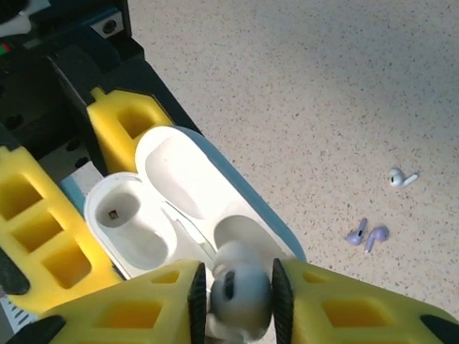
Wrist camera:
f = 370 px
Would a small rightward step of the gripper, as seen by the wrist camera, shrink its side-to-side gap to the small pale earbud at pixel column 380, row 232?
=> yes
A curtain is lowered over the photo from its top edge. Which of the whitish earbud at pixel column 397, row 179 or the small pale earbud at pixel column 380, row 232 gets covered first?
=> the whitish earbud
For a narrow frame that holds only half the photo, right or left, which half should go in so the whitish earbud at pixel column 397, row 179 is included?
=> right
